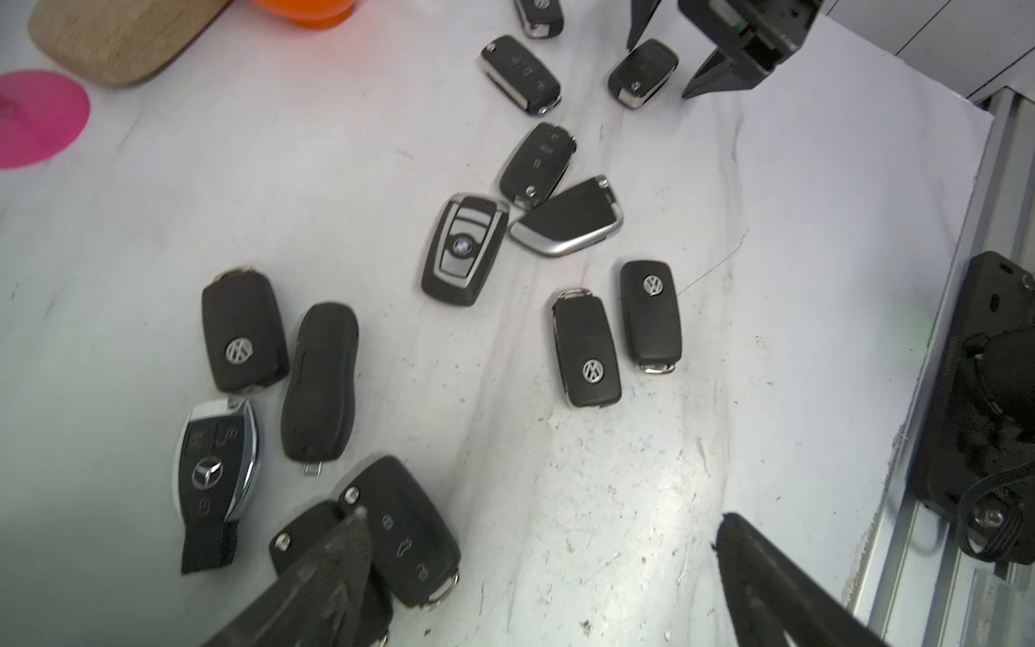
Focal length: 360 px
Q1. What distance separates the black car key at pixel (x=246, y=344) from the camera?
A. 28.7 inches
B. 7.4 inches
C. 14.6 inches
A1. B.

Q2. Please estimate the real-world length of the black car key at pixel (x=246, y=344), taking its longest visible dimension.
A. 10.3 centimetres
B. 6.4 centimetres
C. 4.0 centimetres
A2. B.

